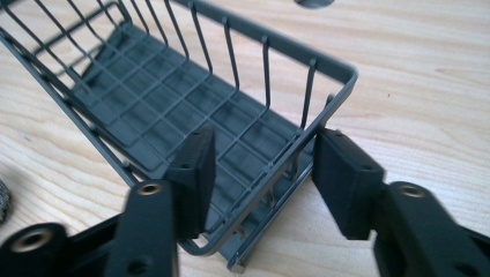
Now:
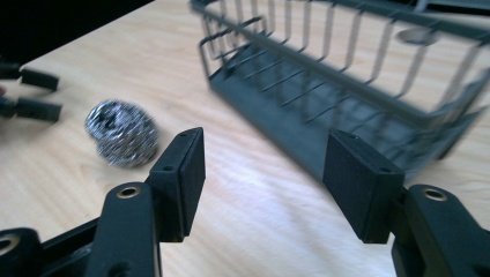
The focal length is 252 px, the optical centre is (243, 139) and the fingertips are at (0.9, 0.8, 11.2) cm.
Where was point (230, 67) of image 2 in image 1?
[88, 77]
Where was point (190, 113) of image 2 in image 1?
[53, 143]
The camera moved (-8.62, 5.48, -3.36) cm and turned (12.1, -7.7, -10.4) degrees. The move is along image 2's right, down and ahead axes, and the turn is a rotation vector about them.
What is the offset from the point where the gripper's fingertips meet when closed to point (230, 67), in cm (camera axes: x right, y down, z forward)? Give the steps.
In image 1: (88, 77)
Lens distortion: small
Corrected for the turn = (88, 77) rotated by (-12.1, 7.7, 10.4) degrees = (143, 112)
Parallax in x = 143 - 230 = -87 px
Pixels from centre = 143 - 243 = -100 px
Depth = (focal length * move right - pixels from centre * move ahead) / parallax = (252 * (-8.62) - (-100) * (-3.36)) / (-87) = (-2172.24 - 336) / (-87) = -2508.24 / (-87) = 28.8 cm
Right of the camera = (x - centre x) * depth / focal length = (230 - 243) * 28.8 / 252 = -1.5 cm
Down from the camera = (y - centre y) * depth / focal length = (67 - 139) * 28.8 / 252 = -8.2 cm
Offset = (right, down, depth) - fingertips = (-1.5, -8.2, 28.8) - (0.9, 0.8, 11.2) = (-2.4, -9.0, 17.6) cm
Between the fingers? no
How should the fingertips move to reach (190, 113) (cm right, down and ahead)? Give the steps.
In image 1: (53, 143)
Lens distortion: small
Corrected for the turn = (53, 143) rotated by (-12.1, 7.7, 10.4) degrees = (97, 165)
Parallax in x = 97 - 190 = -93 px
Pixels from centre = 97 - 243 = -146 px
Depth = (focal length * move right - pixels from centre * move ahead) / parallax = (252 * (-8.62) - (-146) * (-3.36)) / (-93) = (-2172.24 - 490.56) / (-93) = -2662.8 / (-93) = 28.6 cm
Right of the camera = (x - centre x) * depth / focal length = (190 - 243) * 28.6 / 252 = -6.0 cm
Down from the camera = (y - centre y) * depth / focal length = (113 - 139) * 28.6 / 252 = -3.0 cm
Offset = (right, down, depth) - fingertips = (-6.0, -3.0, 28.6) - (0.9, 0.8, 11.2) = (-6.9, -3.8, 17.4) cm
Between the fingers? no
